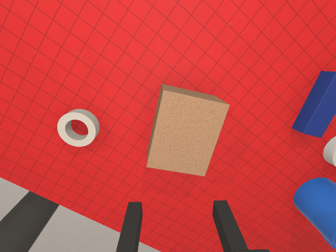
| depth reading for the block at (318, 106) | 0.260 m |
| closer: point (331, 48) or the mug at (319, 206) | point (331, 48) |
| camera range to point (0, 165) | 0.288 m |
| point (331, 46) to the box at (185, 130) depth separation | 0.035 m |
